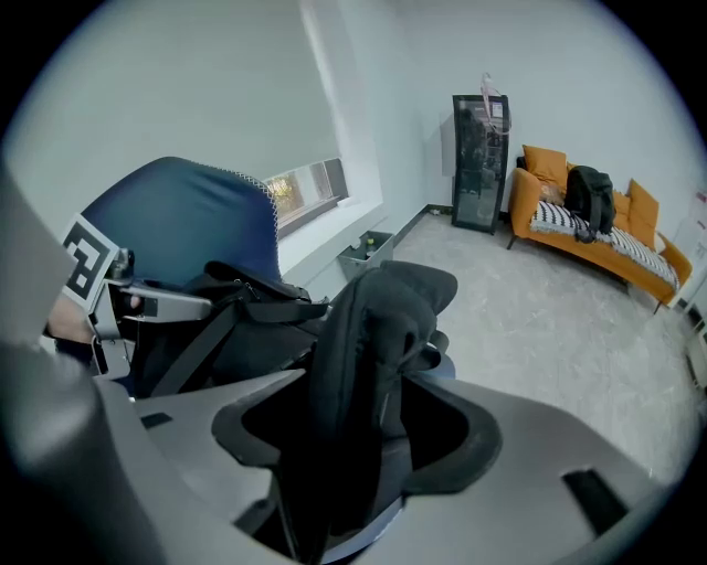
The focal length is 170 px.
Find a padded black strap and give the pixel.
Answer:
(376, 354)

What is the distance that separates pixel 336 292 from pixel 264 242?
54.1 centimetres

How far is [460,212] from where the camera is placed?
3.799ft

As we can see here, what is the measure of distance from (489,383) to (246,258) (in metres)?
0.836

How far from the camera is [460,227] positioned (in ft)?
4.060

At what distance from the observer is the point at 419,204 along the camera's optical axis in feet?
4.466

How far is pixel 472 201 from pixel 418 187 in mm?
458

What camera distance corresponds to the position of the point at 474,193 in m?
1.000

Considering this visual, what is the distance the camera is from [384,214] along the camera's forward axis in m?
0.934

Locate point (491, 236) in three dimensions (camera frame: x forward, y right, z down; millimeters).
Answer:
(1070, 1087, -405)

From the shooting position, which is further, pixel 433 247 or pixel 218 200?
pixel 433 247

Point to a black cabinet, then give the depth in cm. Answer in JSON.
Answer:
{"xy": [482, 166], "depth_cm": 83.8}

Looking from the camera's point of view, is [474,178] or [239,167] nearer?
[239,167]

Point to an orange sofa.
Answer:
(602,238)

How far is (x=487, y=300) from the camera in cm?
70.8

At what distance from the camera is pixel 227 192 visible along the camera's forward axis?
0.224 m

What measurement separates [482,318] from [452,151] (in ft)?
4.653

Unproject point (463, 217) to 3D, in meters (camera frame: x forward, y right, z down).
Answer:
(1.169, 0.902, -0.575)

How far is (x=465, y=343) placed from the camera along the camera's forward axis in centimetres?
59.8

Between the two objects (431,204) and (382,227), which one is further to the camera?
(431,204)
